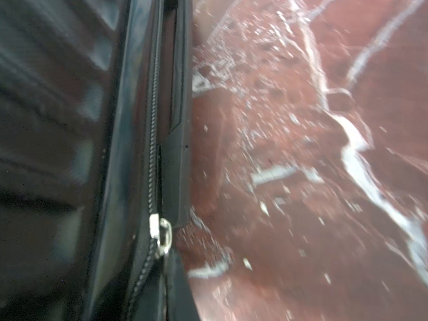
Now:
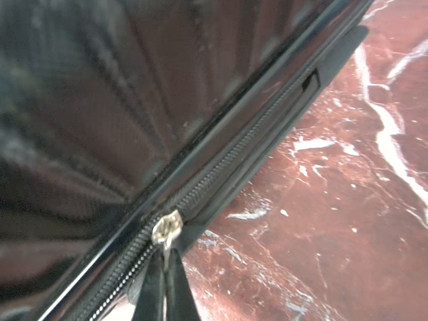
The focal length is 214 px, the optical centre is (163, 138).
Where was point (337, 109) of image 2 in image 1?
[295, 128]
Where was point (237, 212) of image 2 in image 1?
[197, 268]
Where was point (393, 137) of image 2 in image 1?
[360, 152]
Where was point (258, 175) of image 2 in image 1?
[216, 220]
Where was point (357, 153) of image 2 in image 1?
[321, 178]
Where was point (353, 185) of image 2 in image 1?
[321, 220]
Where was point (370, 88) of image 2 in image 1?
[329, 96]
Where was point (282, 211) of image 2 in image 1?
[246, 262]
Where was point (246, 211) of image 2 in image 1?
[207, 266]
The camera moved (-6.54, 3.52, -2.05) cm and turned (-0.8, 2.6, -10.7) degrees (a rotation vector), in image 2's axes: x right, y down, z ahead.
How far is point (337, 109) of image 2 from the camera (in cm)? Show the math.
Match in image 1: (295, 128)
Lens distortion: small
Without the rotation = (295, 128) rotated by (0.8, -2.6, 10.7) degrees = (282, 148)
Shift in x = 282 - 337 = -55 px
Pixels from centre = 282 - 163 = 119 px
Depth = (focal length * move right - pixels from centre * move ahead) / shift = (214 * (-6.54) - 119 * (-2.05)) / (-55) = (-1399.56 - (-243.95)) / (-55) = -1155.61 / (-55) = 21.0 cm
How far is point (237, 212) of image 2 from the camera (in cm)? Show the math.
Match in image 1: (197, 268)
Lens distortion: small, but non-square pixels can throw off triangulation
Estimated depth ≈ 19.2 cm
